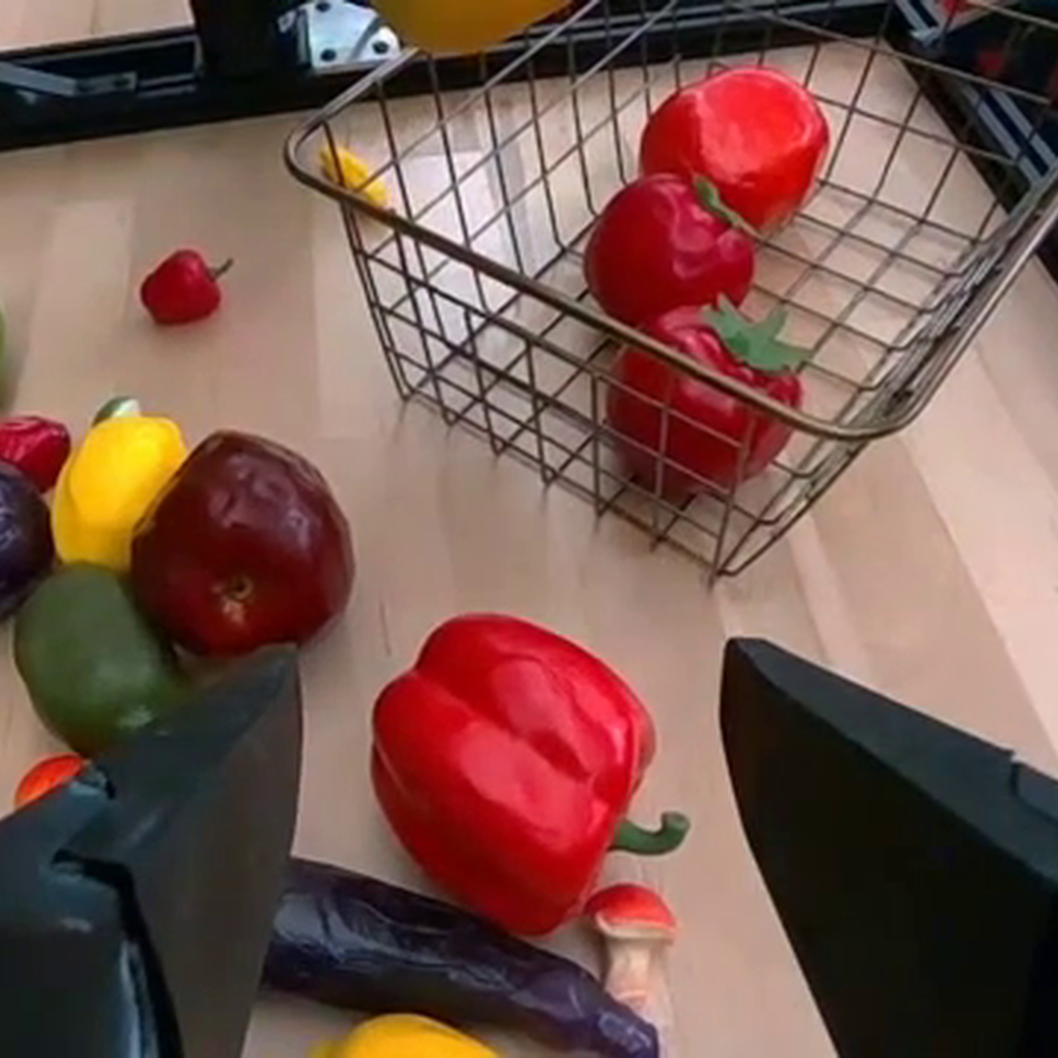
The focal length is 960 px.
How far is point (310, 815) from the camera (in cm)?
32.4
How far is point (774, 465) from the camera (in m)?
0.39
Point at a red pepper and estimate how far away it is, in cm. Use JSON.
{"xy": [515, 733], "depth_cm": 25.9}
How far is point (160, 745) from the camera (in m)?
0.08
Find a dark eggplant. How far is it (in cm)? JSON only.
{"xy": [377, 950], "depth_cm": 26.6}
